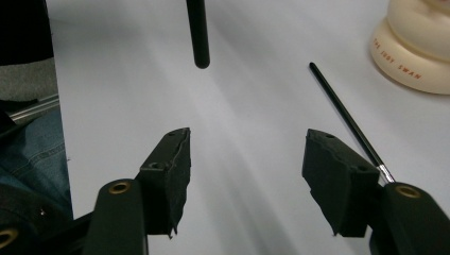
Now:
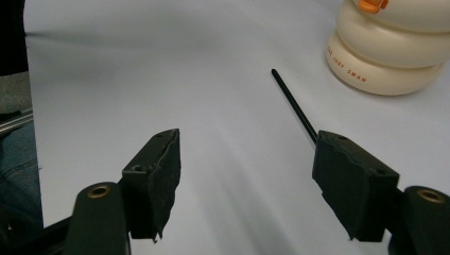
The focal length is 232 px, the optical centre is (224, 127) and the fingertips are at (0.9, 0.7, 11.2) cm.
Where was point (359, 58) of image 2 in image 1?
[412, 52]
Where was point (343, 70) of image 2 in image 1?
[392, 66]
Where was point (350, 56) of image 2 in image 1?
[402, 50]
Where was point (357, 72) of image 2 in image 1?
[409, 68]
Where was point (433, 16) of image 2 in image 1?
out of view
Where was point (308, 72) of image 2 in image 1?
[350, 68]
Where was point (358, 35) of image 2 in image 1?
[414, 25]
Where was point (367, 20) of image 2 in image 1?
[431, 8]
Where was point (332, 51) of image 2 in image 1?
[380, 44]
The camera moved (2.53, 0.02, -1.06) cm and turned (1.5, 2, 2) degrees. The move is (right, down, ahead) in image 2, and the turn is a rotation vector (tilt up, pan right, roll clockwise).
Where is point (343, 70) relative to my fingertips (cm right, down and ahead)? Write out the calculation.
In image 1: (392, 66)
Lens distortion: small
With the camera's turn undone = (392, 66) rotated by (-1.5, -2, -2) degrees = (377, 68)
Shift in x = 377 - 343 = 34 px
Pixels from centre = 377 - 224 = 153 px
Depth = (focal length · move right - pixels from centre · move ahead) / shift = (232 · 2.53 - 153 · (-1.06)) / 34 = (586.96 - (-162.18)) / 34 = 749.14 / 34 = 22.0 cm
Right of the camera = (x - centre x) · depth / focal length = (343 - 224) · 22.0 / 232 = 11.3 cm
Down from the camera = (y - centre y) · depth / focal length = (70 - 127) · 22.0 / 232 = -5.4 cm
From the fingertips = (right, down, depth) - fingertips = (11.3, -5.4, 22.0) - (0.9, 0.7, 11.2) = (10.4, -6.1, 10.8) cm
Between the fingers? no
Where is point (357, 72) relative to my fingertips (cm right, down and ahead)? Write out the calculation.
In image 1: (409, 68)
Lens distortion: small
With the camera's turn undone = (409, 68) rotated by (-1.5, -2, -2) degrees = (393, 70)
Shift in x = 393 - 357 = 36 px
Pixels from centre = 393 - 224 = 169 px
Depth = (focal length · move right - pixels from centre · move ahead) / shift = (232 · 2.53 - 169 · (-1.06)) / 36 = (586.96 - (-179.14)) / 36 = 766.1 / 36 = 21.3 cm
Right of the camera = (x - centre x) · depth / focal length = (357 - 224) · 21.3 / 232 = 12.2 cm
Down from the camera = (y - centre y) · depth / focal length = (72 - 127) · 21.3 / 232 = -5.0 cm
From the fingertips = (right, down, depth) - fingertips = (12.2, -5.0, 21.3) - (0.9, 0.7, 11.2) = (11.3, -5.7, 10.1) cm
Between the fingers? no
